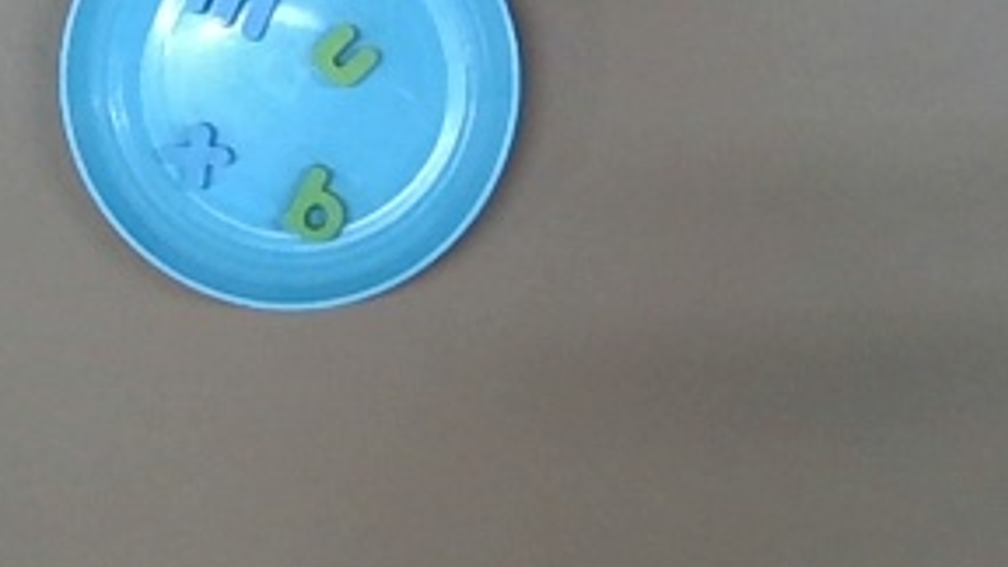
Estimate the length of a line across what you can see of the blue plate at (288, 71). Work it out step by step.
Real size ≈ 19.8 cm
Edge pixels: (61, 80), (516, 80)
Size in pixels = 516 − 61 = 455 px
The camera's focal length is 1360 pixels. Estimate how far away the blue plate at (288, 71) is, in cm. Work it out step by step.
Depth = focal length × real size ÷ size in pixels = 1360 × 19.8 ÷ 455 = 59.2 cm
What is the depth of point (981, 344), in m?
0.633
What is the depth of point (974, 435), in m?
0.638
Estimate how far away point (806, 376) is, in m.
0.633
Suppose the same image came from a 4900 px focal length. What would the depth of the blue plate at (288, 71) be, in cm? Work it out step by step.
Depth = focal length × real size ÷ size in pixels = 4900 × 19.8 ÷ 455 = 213.2 cm
